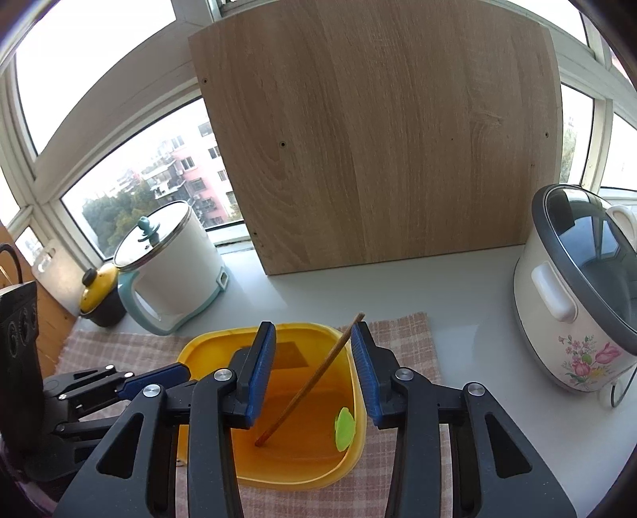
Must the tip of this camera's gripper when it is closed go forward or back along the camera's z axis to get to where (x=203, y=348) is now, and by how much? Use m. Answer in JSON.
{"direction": "forward", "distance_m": 0.055}

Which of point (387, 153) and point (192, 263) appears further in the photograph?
point (192, 263)

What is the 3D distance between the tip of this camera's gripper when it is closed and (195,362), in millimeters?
123

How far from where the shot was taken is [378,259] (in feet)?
1.252

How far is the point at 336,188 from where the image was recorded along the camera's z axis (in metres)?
0.317

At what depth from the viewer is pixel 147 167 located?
0.418 m

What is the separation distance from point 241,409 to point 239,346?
0.442 ft

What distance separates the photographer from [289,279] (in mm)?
406

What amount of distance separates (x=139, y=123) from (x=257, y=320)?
0.419 m

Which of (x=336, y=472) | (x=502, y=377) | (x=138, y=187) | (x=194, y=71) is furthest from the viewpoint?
(x=138, y=187)

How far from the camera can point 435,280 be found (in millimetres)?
334

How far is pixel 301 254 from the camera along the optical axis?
1.273 feet

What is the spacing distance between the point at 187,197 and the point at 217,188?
8.3 cm

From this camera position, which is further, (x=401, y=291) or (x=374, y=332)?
(x=401, y=291)

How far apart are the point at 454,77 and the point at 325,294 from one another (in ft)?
1.185

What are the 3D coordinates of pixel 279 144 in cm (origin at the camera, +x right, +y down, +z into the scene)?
(-4.4, -15.5, 28.5)

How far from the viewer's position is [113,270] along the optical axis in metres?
0.427

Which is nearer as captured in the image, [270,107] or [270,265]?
[270,107]

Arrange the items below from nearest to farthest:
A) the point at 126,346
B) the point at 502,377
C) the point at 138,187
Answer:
the point at 502,377 < the point at 126,346 < the point at 138,187

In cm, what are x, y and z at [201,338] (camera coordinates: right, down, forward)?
(-9.3, 6.0, 18.2)

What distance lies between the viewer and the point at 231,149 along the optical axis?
29.2 centimetres

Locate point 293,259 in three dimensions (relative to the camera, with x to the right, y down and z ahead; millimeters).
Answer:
(-34, -9, 396)

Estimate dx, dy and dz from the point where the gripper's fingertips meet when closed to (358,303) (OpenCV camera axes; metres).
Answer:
(0.062, 0.017, 0.213)

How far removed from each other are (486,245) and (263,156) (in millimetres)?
380

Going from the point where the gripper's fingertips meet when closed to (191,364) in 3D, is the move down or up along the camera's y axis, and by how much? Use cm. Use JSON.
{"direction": "down", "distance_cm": 4.7}

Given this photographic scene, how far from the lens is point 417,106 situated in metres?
0.236

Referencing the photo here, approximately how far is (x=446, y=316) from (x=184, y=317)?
407mm
